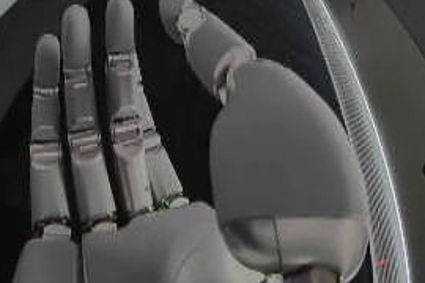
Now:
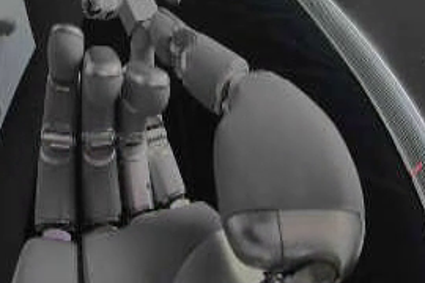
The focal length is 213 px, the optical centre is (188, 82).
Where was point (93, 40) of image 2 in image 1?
out of view
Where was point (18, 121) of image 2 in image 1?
out of view
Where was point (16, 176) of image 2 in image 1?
[40, 27]
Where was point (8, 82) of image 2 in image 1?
out of view
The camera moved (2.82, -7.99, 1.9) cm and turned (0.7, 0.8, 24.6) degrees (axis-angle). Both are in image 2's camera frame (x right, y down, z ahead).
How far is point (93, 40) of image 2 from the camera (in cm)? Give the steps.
Same point in image 1: out of view, so can't triangulate
Depth ~ 92.9 cm
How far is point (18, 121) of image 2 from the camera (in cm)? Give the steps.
Same point in image 1: out of view, so can't triangulate
Depth ~ 26.8 cm
